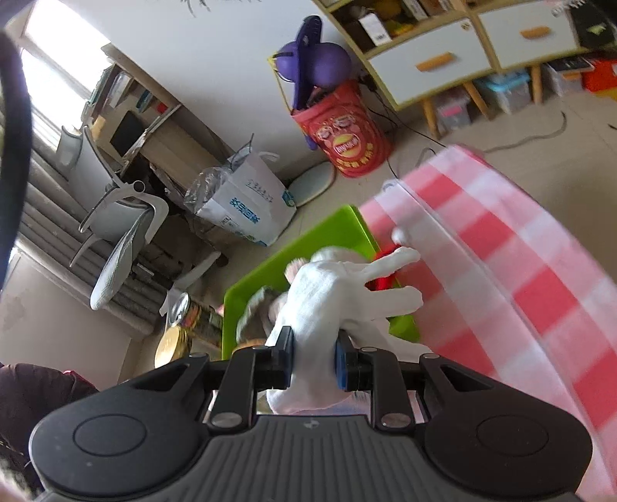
point (153, 297) depth value ... 157.5 cm
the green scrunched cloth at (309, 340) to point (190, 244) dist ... no green scrunched cloth visible
can see the white glove ... yes
the checked cloth at (520, 278)–point (211, 156) distance ... 147.4 cm
point (126, 471) depth from viewpoint ... 3.4 cm
